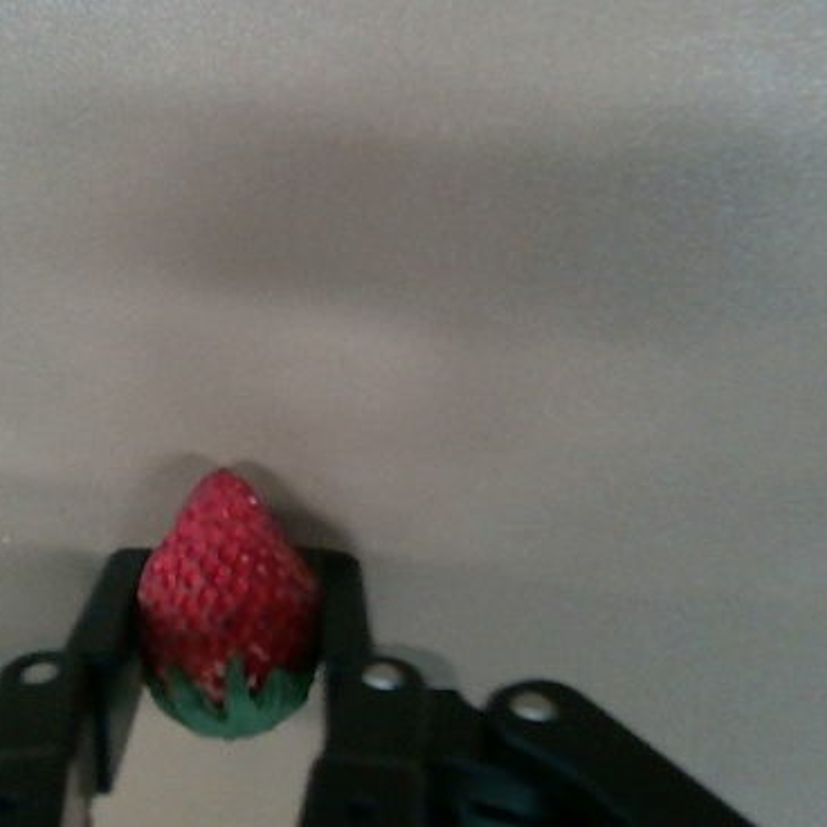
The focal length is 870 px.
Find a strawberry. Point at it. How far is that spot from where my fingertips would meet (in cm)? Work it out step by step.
Where the fingertips would meet: pixel (238, 607), depth ≈ 16.4 cm
Strawberry: pixel (228, 596), depth ≈ 13.0 cm
Forward = object depth - fingertip depth = 13.0 - 16.4 = -3.4 cm
Right of the fingertips ≈ 0.1 cm
Down from the fingertips ≈ -1.4 cm
Total distance = √(forward² + right² + down²) = √((-3.4)² + 0.1² + (-1.4)²) = 3.7 cm
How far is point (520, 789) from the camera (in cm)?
10.2
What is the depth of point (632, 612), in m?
0.157
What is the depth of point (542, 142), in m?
0.136
